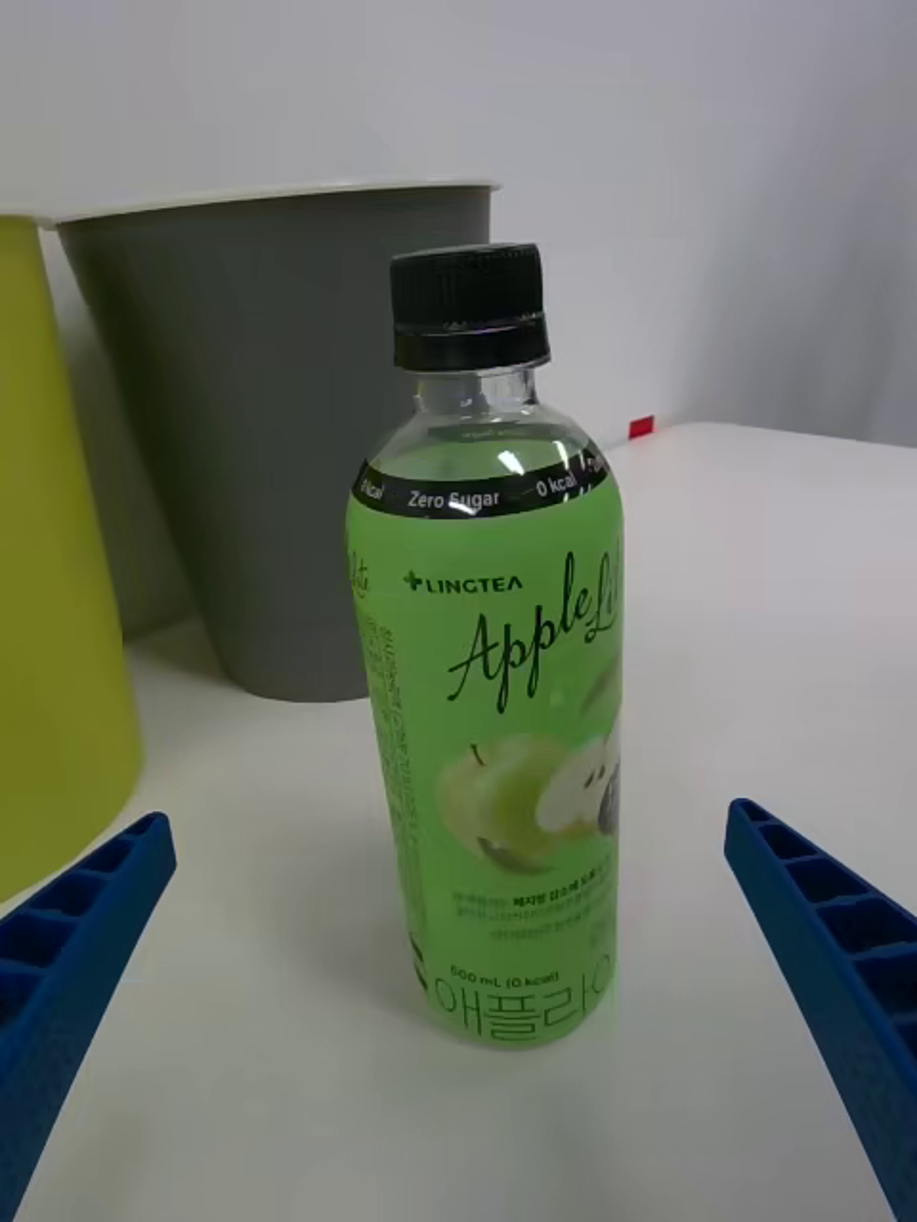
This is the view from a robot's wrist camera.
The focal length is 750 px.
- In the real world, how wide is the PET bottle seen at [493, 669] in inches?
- 2.3 inches
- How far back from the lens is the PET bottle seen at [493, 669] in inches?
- 6.2 inches
